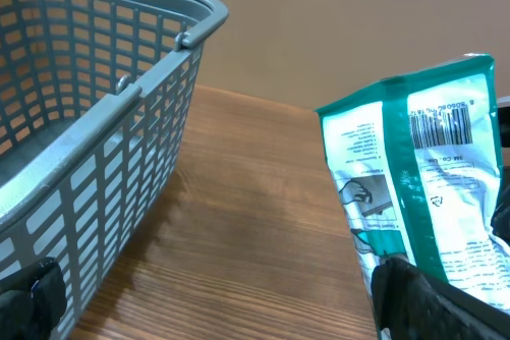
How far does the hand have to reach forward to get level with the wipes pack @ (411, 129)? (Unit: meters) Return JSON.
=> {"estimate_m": 0.158}
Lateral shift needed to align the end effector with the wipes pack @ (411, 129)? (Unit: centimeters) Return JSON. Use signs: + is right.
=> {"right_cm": 14.0}
